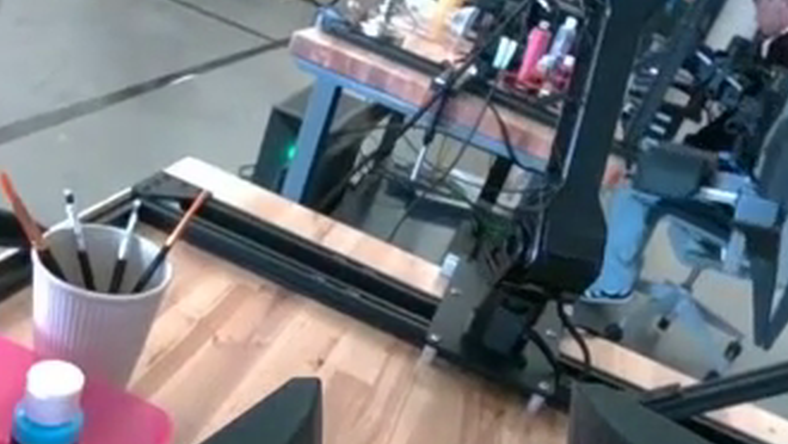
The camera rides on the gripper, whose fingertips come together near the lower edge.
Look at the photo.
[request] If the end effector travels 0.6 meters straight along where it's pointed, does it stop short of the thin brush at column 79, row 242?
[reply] no
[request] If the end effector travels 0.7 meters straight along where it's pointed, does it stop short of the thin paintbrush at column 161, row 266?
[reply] no
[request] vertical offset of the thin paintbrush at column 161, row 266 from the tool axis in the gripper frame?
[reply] down 3.8 inches
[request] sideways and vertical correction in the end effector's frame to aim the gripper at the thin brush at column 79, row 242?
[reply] left 8.0 inches / down 3.2 inches
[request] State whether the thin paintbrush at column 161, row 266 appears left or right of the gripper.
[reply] left
